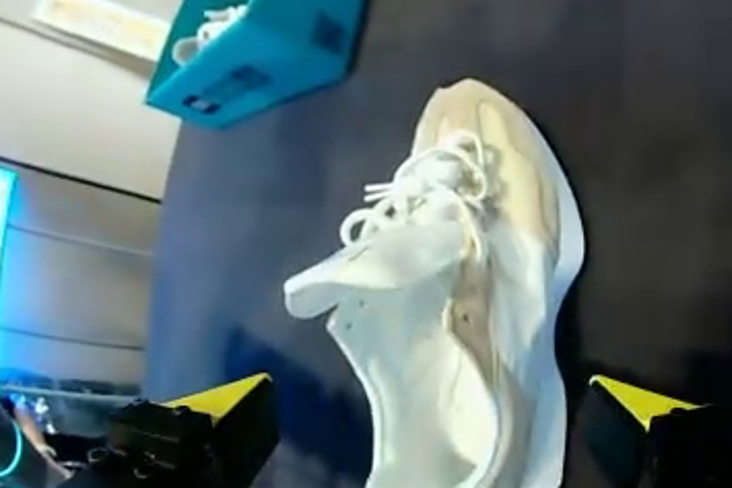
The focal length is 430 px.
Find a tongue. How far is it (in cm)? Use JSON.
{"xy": [398, 256], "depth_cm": 17.4}
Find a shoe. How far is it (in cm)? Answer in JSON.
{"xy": [446, 285], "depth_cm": 18.9}
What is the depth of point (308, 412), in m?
0.397
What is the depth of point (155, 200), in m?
1.677
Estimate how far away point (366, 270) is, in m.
0.161
